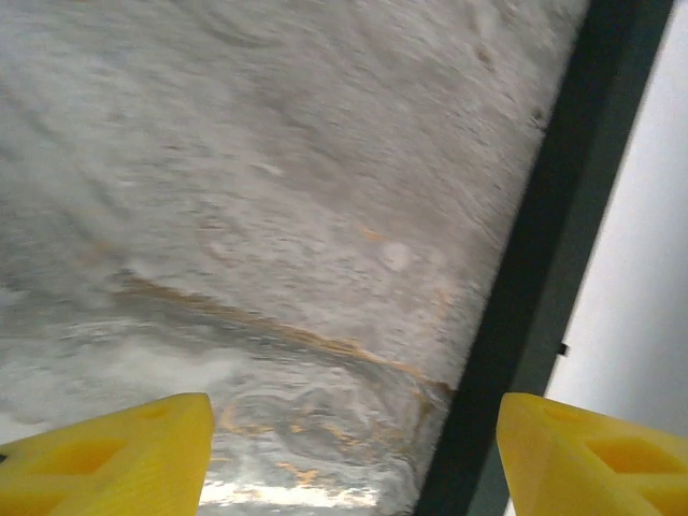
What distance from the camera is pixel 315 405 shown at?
0.471 ft

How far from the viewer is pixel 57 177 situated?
0.109 m

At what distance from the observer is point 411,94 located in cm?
14.4

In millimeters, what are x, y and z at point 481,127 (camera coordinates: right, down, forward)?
(49, -49, 157)

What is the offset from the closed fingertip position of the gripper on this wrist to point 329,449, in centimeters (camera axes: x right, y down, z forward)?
(-0.8, 3.2, 5.5)

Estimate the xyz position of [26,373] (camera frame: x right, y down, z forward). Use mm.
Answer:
(-86, 31, 111)

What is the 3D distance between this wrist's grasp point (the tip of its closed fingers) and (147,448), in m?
0.043

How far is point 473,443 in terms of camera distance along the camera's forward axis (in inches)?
6.08

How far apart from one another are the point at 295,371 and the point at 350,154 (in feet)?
0.242

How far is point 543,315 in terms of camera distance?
151 mm

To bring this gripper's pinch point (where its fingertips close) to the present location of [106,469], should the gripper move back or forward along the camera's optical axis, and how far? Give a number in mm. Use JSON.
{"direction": "back", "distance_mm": 33}

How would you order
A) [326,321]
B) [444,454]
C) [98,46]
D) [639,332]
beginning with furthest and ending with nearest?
[639,332] → [444,454] → [326,321] → [98,46]

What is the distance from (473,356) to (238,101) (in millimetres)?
125

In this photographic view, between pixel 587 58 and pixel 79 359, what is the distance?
0.673 ft

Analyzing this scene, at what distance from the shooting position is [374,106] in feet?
0.459

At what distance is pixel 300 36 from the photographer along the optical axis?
0.128 m

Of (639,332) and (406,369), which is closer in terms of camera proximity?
(406,369)

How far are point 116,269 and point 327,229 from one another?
0.063 metres

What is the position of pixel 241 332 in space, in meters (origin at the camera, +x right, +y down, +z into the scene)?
(-0.034, 0.023, 0.131)

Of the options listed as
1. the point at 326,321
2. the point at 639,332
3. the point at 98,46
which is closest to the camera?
the point at 98,46

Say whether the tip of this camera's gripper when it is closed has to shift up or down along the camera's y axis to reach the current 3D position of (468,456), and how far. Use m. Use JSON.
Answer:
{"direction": "down", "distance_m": 0.038}

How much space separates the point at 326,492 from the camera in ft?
0.491

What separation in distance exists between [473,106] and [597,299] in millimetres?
110

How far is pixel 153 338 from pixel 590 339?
0.609 feet

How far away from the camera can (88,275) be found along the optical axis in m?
0.114

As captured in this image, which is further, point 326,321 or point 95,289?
point 326,321

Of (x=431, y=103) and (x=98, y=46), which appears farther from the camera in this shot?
(x=431, y=103)
